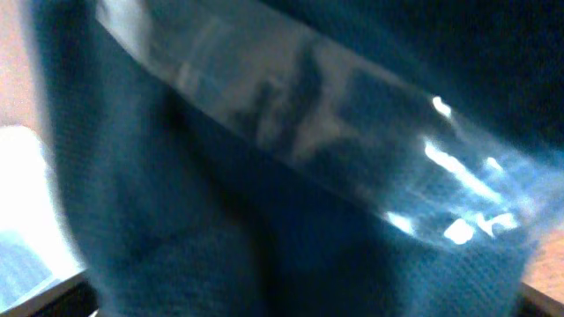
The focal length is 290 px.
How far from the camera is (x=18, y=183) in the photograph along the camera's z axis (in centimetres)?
29.4

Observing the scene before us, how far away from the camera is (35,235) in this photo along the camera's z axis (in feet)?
1.116

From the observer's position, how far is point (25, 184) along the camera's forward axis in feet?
0.959

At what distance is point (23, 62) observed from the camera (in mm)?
205

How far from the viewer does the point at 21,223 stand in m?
0.335
